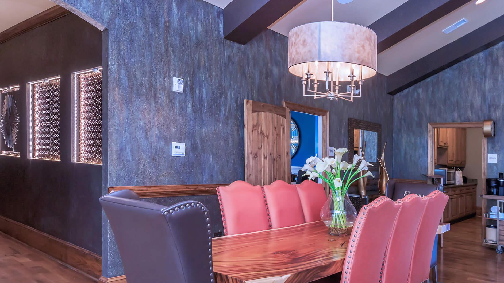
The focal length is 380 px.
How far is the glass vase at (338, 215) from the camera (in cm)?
262.7
